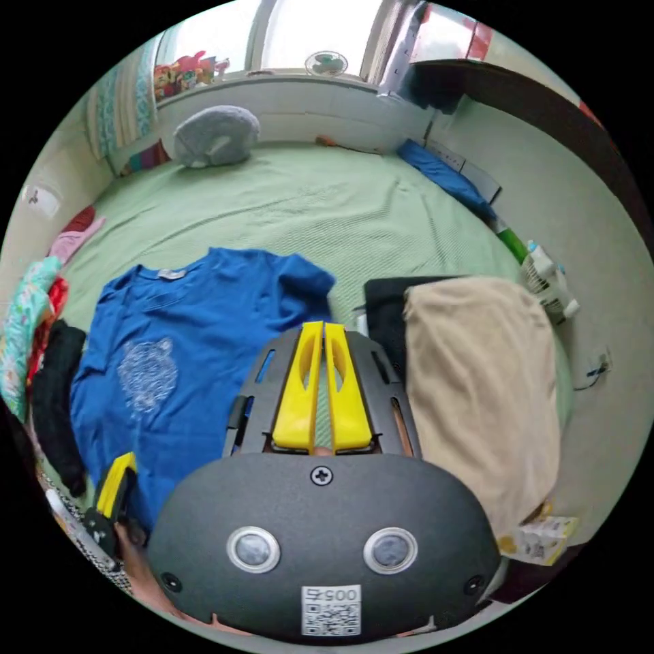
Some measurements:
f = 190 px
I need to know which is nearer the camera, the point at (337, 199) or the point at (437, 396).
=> point at (437, 396)
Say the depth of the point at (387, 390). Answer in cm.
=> 7.4
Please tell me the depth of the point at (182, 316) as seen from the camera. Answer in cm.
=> 23.0
